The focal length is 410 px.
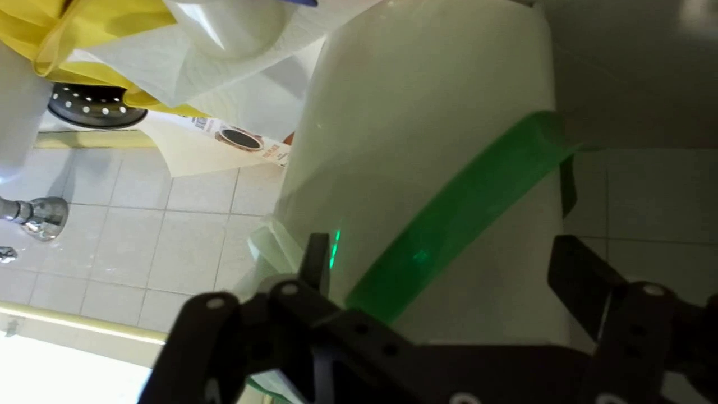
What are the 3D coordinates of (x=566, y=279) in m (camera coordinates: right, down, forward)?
(0.073, 0.027, 0.148)

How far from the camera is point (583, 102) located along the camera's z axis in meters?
0.338

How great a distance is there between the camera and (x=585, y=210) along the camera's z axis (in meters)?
0.403

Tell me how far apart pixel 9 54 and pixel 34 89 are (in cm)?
2.7

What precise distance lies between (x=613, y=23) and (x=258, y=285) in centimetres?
25.1

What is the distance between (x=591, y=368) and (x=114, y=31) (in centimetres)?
28.8

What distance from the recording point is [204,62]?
235 mm

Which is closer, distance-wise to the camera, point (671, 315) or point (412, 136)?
point (671, 315)

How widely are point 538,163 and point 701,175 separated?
13.01 inches

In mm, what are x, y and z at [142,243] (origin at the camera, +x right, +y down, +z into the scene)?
(-306, 55, 573)

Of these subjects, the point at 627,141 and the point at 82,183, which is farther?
the point at 82,183

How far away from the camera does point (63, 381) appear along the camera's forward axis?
61.0 centimetres

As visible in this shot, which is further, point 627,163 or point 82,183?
point 82,183

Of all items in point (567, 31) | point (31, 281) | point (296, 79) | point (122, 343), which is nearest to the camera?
point (567, 31)

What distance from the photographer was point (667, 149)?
39.3 centimetres

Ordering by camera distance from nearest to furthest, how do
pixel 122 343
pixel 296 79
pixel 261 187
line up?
pixel 296 79, pixel 261 187, pixel 122 343

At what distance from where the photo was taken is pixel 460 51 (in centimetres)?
20.7

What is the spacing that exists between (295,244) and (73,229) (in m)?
0.608

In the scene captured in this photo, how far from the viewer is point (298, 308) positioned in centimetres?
10.5

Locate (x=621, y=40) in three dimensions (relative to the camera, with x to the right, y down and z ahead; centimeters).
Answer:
(16.4, -10.3, 26.0)

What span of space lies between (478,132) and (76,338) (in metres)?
0.679

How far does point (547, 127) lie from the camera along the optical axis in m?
0.169

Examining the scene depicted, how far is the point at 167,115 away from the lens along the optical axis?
1.514 feet
